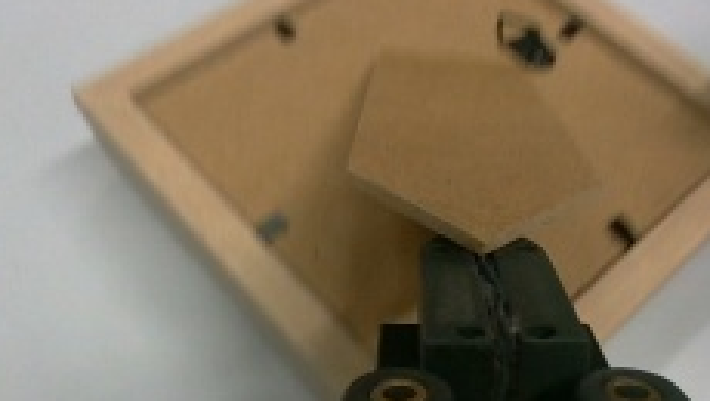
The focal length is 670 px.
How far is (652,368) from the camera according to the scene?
152mm

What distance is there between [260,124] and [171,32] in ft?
0.242

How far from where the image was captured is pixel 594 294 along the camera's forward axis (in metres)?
0.132

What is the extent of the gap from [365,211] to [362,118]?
1.9 centimetres

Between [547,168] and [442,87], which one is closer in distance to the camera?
[547,168]

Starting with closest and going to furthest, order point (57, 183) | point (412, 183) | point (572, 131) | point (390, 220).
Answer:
point (412, 183) < point (390, 220) < point (572, 131) < point (57, 183)

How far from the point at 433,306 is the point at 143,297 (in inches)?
3.94

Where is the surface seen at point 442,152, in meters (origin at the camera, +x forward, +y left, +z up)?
(0.127, -0.017, 0.009)

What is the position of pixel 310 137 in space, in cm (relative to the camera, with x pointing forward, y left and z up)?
(15.8, 1.0, 1.4)

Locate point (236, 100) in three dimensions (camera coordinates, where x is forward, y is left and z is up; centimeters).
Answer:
(16.4, 2.8, 2.3)

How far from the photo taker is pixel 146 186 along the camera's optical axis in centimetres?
15.6

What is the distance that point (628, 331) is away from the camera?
0.157 metres

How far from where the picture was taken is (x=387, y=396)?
7.3 cm

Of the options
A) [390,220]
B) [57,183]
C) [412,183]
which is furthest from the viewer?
[57,183]

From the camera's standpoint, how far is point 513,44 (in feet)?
0.569

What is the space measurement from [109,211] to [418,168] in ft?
0.316

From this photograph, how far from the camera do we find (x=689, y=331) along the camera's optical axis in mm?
157

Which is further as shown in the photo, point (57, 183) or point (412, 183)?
point (57, 183)

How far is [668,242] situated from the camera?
0.137 metres

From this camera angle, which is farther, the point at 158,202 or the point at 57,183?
the point at 57,183

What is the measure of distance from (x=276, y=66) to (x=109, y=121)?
0.041m

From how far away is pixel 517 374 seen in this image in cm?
7.7
